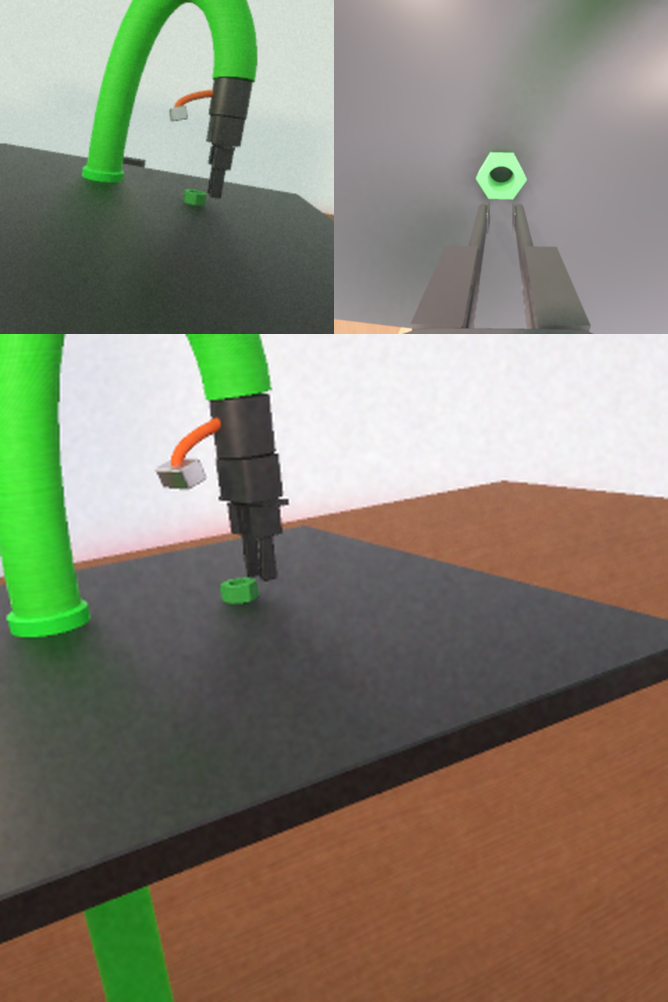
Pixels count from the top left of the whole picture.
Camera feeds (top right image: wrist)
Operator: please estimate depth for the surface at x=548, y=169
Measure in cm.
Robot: 15.1cm
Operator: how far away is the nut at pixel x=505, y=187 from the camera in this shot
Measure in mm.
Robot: 144mm
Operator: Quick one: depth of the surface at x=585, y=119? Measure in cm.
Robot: 13.7cm
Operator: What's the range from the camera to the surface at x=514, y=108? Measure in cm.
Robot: 13.4cm
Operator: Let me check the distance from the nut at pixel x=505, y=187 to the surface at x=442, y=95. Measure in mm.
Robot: 99mm
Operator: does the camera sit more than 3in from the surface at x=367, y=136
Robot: yes
